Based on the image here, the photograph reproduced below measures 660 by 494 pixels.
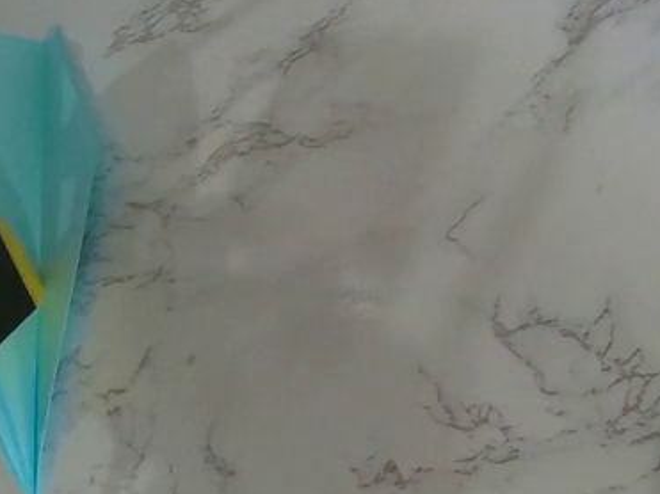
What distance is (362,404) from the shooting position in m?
0.189

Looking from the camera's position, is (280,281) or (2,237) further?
(2,237)

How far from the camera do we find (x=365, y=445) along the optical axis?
7.29 inches

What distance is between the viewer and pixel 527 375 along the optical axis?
164 millimetres

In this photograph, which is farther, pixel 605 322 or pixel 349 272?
pixel 349 272

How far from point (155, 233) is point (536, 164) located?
0.142 metres

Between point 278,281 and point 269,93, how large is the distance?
0.222ft

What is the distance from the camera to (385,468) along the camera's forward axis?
17.9 centimetres

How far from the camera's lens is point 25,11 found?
36.1 centimetres

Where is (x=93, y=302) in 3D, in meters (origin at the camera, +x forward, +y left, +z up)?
(0.271, 0.088, -0.022)

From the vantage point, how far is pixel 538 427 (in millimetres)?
159

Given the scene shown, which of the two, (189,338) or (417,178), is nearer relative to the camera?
(417,178)

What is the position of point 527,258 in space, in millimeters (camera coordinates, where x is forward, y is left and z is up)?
(173, -50, -3)

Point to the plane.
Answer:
[4,160]

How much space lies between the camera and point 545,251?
170 mm

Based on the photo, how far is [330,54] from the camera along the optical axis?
0.233 metres

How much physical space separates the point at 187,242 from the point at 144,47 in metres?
0.094

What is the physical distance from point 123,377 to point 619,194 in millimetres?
176
